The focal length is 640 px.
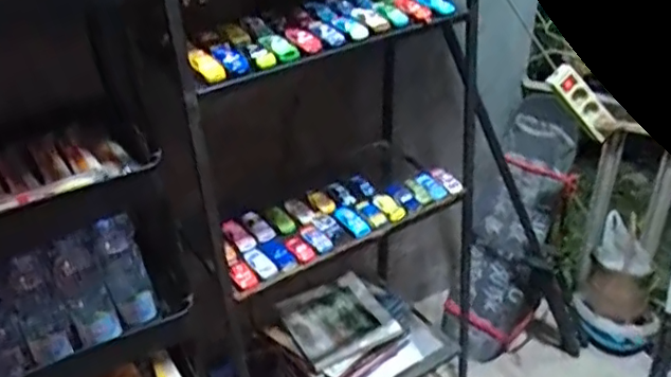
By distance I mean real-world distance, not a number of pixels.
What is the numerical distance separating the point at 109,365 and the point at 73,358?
5.8 cm

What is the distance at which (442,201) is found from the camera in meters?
1.29

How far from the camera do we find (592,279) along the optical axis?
70.83 inches

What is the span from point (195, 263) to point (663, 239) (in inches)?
47.23

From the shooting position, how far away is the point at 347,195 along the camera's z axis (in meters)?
1.30

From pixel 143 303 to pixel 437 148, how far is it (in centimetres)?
80.9

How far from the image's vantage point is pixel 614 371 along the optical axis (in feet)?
5.40

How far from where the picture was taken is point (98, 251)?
1.00 m

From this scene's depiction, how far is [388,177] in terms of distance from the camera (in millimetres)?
1577

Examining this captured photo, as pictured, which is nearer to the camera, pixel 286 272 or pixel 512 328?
pixel 286 272

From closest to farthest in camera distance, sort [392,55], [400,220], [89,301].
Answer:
[89,301] → [400,220] → [392,55]

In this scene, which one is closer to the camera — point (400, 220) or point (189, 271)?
point (189, 271)

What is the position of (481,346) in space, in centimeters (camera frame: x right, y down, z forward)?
(38.4, 41.7, 169.1)

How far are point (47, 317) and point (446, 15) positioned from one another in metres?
0.82

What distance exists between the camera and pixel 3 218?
0.80 m

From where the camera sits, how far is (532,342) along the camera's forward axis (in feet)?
5.63

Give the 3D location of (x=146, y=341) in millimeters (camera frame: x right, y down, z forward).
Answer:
(-304, 246, 1033)

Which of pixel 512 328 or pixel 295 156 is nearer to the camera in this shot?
pixel 295 156

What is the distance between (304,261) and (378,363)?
1.400 ft

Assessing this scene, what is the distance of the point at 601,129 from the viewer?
1340mm

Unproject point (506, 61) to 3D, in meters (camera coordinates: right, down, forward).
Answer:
(0.418, -0.309, 1.569)

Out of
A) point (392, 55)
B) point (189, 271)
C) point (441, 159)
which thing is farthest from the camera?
point (441, 159)

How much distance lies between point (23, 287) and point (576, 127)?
132.0cm
